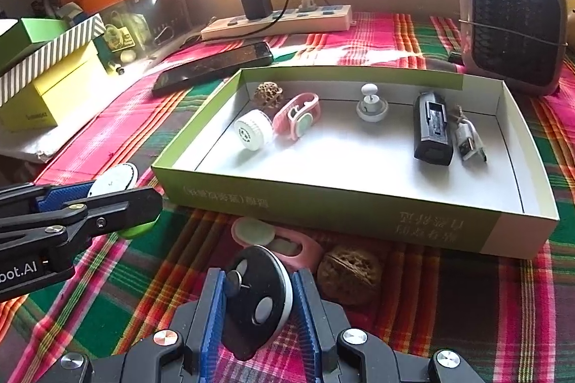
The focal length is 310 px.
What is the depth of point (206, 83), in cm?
36.2
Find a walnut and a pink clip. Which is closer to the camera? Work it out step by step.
Walnut: at (349, 274), depth ≈ 13.2 cm
Pink clip: at (293, 120), depth ≈ 22.8 cm
Compare the depths: 13.2 < 22.8
Closer to the camera: walnut
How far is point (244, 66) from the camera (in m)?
0.359
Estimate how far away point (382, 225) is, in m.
0.150
